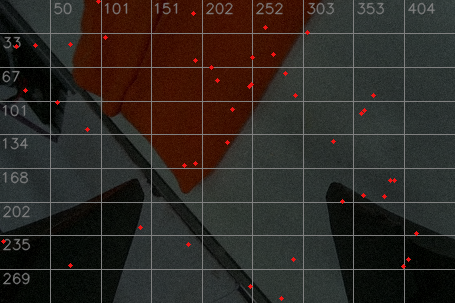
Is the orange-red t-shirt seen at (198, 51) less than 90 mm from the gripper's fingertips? nope
